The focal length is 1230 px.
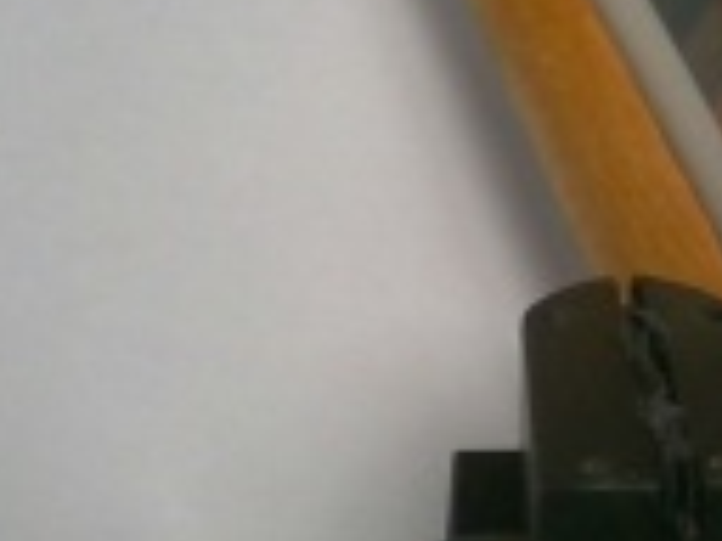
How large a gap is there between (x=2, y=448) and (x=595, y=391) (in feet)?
0.223

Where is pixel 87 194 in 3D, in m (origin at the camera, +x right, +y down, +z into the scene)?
(-0.029, -0.008, 0.139)

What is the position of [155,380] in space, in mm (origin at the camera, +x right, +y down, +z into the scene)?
(-20, 11, 127)

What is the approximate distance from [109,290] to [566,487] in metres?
0.074

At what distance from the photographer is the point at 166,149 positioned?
0.141 m

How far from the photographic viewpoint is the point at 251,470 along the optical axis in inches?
4.76

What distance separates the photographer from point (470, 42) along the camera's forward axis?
14.7 centimetres

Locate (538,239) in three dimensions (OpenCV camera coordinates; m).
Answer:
(0.020, -0.003, 0.132)

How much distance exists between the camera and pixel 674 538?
0.226 ft

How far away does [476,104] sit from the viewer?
0.142 metres

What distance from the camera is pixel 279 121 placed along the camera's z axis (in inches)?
5.60

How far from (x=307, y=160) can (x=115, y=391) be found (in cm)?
3.3

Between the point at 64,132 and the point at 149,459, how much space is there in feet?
0.136

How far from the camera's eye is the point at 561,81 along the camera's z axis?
0.345ft

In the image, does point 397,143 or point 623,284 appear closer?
point 623,284

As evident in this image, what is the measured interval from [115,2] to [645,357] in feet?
0.306

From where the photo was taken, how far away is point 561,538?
0.070 m

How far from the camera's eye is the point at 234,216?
5.36 inches
